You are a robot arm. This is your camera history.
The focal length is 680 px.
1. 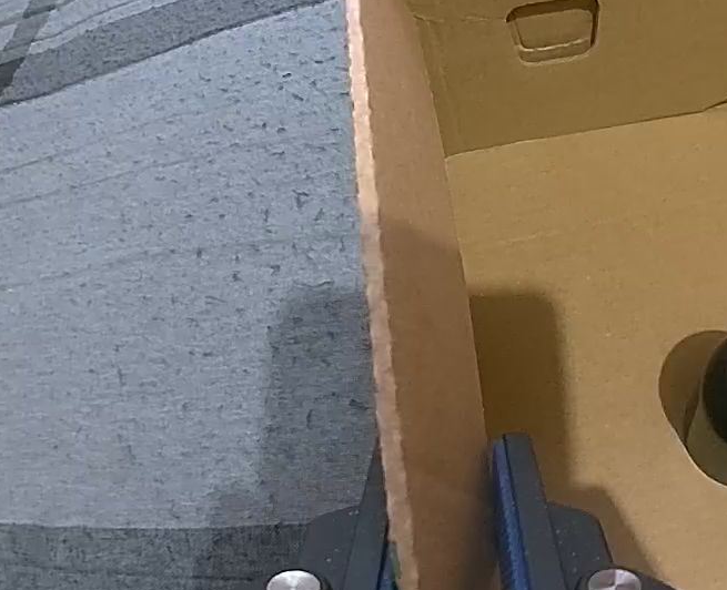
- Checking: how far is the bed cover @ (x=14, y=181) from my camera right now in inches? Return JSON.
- {"value_in": 12.6}
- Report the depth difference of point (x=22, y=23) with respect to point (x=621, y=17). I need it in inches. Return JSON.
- {"value_in": 8.1}
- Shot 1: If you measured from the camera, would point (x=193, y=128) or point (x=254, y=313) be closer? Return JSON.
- {"value": "point (x=254, y=313)"}
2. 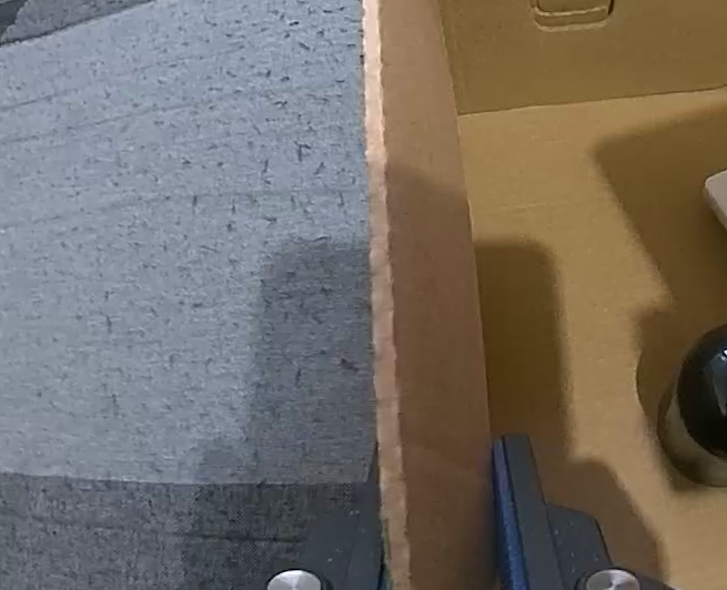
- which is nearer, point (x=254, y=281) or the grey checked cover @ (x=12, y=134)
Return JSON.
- {"value": "point (x=254, y=281)"}
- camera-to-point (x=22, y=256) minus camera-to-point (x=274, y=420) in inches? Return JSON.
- {"value_in": 2.2}
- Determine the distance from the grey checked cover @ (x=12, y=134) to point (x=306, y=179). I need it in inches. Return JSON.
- {"value_in": 6.7}
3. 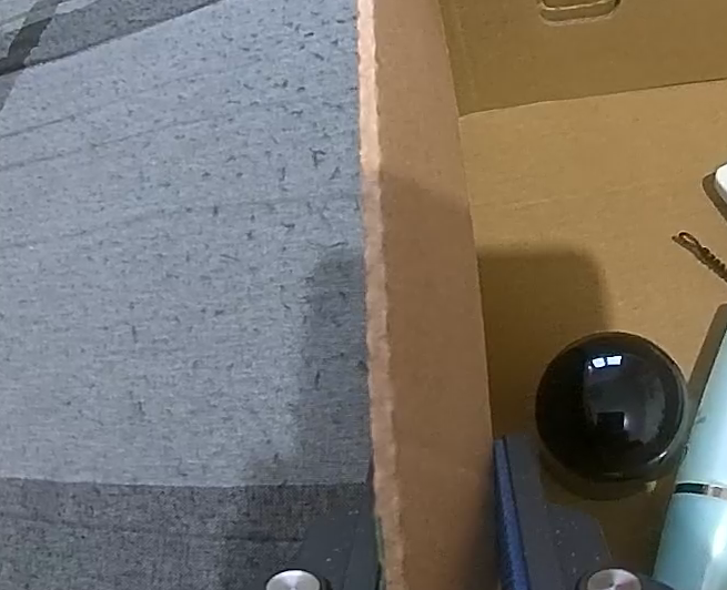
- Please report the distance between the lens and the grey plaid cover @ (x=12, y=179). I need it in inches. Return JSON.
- {"value_in": 12.4}
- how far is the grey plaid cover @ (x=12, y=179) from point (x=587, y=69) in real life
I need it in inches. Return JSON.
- {"value_in": 10.8}
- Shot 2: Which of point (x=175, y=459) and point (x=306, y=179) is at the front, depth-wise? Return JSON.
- {"value": "point (x=175, y=459)"}
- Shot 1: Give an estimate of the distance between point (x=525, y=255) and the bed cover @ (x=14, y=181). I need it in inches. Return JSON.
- {"value_in": 10.2}
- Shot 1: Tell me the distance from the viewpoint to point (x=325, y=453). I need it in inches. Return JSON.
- {"value_in": 8.2}
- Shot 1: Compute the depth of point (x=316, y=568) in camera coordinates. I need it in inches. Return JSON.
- {"value_in": 3.4}
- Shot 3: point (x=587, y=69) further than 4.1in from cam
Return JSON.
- {"value": true}
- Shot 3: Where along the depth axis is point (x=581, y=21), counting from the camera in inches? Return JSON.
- {"value_in": 8.0}
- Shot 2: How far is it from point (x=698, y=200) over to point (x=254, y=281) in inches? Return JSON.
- {"value_in": 6.0}
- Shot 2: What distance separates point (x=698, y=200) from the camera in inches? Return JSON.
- {"value_in": 8.1}
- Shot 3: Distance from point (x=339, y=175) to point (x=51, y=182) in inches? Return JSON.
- {"value_in": 5.9}
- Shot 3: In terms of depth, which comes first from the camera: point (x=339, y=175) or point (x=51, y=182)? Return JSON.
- {"value": "point (x=339, y=175)"}
